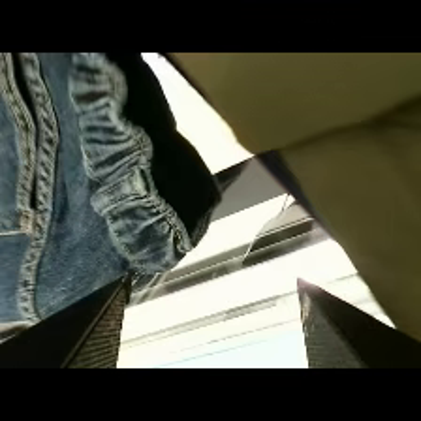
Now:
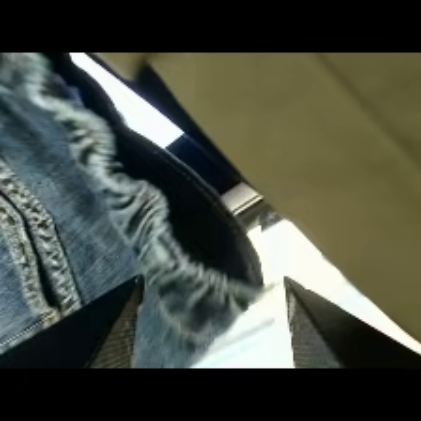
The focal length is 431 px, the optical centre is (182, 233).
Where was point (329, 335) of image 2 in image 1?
on the gripper
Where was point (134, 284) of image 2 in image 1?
on the gripper
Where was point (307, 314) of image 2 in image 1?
on the gripper
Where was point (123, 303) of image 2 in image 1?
on the gripper
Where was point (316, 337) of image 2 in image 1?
on the gripper
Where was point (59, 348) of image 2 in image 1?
on the gripper
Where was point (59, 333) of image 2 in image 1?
on the gripper
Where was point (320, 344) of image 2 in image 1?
on the gripper
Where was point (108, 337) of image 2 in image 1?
on the gripper
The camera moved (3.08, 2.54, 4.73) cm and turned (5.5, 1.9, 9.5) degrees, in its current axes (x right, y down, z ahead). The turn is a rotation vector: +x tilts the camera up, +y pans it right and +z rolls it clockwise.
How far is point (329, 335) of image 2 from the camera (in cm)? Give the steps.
Same point in image 1: it moves with the camera, so can't triangulate
Estimated depth ≈ 13.0 cm
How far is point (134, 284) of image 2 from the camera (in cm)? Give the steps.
Same point in image 1: it moves with the camera, so can't triangulate
Estimated depth ≈ 16.3 cm
